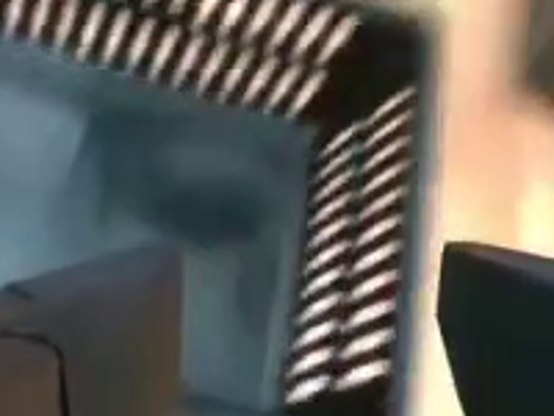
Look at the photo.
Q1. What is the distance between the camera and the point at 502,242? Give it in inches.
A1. 11.0 inches

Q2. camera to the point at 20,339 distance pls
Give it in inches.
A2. 2.4 inches

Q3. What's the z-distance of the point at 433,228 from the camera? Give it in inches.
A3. 10.7 inches

